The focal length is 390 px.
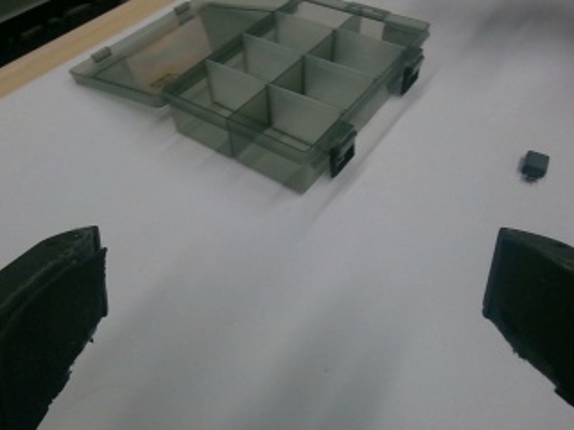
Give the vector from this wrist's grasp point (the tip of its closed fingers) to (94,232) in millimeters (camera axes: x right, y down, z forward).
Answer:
(-42, -4, -36)

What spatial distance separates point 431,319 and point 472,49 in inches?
11.63

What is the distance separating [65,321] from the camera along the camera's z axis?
0.067 meters

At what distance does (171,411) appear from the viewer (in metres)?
0.192

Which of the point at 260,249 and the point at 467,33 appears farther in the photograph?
the point at 467,33

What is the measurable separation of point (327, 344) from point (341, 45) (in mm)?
254

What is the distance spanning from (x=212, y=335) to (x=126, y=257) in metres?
0.080

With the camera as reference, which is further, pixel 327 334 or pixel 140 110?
pixel 140 110

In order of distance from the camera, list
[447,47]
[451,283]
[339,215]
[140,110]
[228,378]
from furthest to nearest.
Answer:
[447,47] → [140,110] → [339,215] → [451,283] → [228,378]

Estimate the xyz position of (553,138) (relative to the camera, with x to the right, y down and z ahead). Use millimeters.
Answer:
(205, -59, 314)

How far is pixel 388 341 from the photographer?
21.6 centimetres

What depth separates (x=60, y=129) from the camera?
0.321 metres

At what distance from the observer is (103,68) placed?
0.370m

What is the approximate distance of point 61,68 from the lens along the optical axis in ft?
1.239

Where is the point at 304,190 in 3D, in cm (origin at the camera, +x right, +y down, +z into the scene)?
(1.1, -1.7, 27.4)

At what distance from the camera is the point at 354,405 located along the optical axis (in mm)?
196

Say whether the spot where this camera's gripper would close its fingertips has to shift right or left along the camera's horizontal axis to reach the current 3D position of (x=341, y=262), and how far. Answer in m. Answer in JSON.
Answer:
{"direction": "right", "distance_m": 0.032}

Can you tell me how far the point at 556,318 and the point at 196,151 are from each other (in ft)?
0.881

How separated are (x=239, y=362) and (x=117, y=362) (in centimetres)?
6.7

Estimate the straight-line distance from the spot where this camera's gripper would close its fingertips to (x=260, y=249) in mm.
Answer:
138

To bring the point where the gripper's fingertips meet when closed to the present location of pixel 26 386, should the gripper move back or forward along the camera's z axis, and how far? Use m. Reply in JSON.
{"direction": "back", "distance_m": 0.057}

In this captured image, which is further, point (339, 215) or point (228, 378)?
point (339, 215)

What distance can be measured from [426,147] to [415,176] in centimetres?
3.3

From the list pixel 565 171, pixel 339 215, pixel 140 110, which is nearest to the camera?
pixel 339 215

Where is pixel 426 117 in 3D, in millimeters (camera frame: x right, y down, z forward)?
(114, -81, 330)

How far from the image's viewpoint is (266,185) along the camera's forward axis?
0.283 meters

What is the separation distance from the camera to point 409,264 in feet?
0.805
